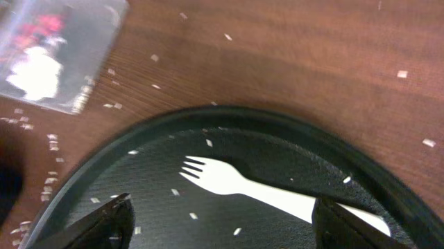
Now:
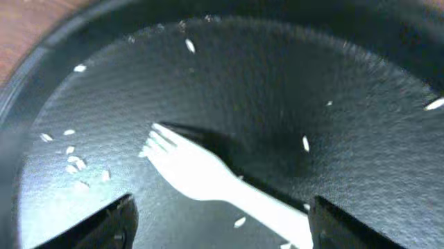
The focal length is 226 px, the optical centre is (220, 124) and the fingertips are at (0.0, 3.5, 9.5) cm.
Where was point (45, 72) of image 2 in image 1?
[115, 152]
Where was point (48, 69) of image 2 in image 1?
[117, 151]
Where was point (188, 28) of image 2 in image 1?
[208, 132]
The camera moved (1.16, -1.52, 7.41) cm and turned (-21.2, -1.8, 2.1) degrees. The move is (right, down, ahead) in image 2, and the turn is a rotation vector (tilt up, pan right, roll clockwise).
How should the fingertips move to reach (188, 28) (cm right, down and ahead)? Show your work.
Same point in image 1: (208, 132)
Lens distortion: small
Corrected for the turn = (208, 132) rotated by (21.2, 1.8, -2.1) degrees = (213, 46)
Parallax in x = 213 − 188 = 25 px
Pixels from centre = 213 − 220 = -7 px
Depth = (focal length × move right − pixels from centre × move ahead) ÷ parallax = (226 × 1.16 − (-7) × 7.41) ÷ 25 = (262.16 − (-51.87)) ÷ 25 = 314.03 ÷ 25 = 12.6 cm
Right of the camera = (x − centre x) × depth ÷ focal length = (188 − 220) × 12.6 ÷ 226 = -1.8 cm
Down from the camera = (y − centre y) × depth ÷ focal length = (28 − 124) × 12.6 ÷ 226 = -5.4 cm
From the fingertips = (right, down, depth) − fingertips = (-1.8, -5.4, 12.6) − (0.0, 3.5, 9.5) = (-1.8, -8.9, 3.1) cm
Between the fingers? no
